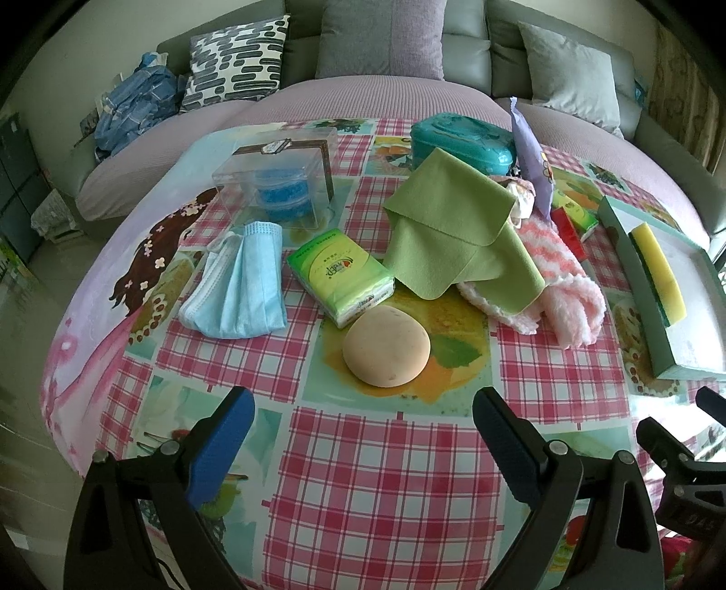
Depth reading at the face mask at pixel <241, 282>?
around 17.4 cm
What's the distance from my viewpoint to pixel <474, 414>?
around 10.5 cm
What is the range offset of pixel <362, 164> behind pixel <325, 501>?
around 17.4 cm
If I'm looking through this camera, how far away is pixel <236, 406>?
around 9.1 cm
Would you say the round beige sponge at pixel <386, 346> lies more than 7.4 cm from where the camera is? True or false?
true
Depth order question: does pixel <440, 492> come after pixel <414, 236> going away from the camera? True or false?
false
